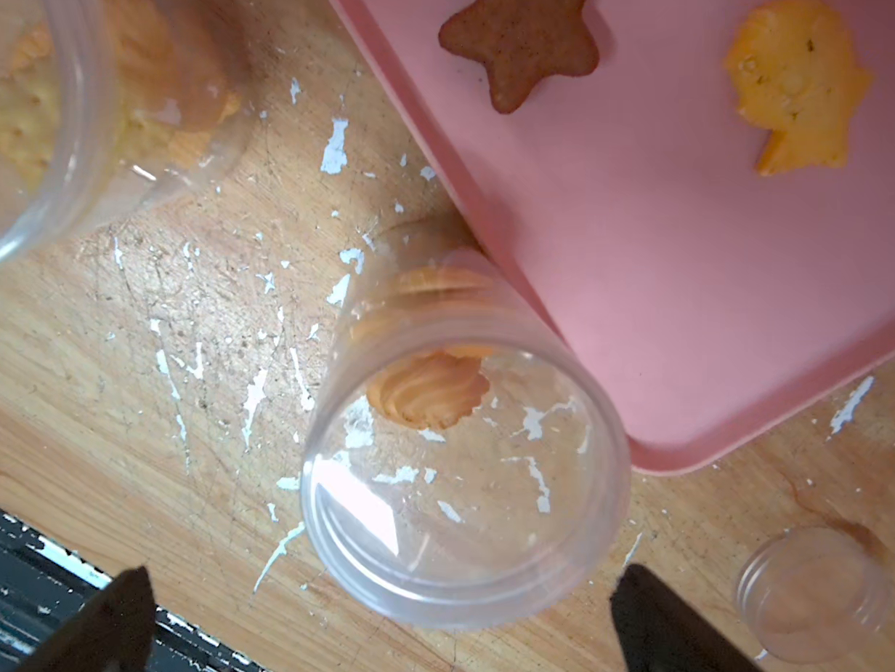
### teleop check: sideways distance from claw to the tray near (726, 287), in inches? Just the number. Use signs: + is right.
6

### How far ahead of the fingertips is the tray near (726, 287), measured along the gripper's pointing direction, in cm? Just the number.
13

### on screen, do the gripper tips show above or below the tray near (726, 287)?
below

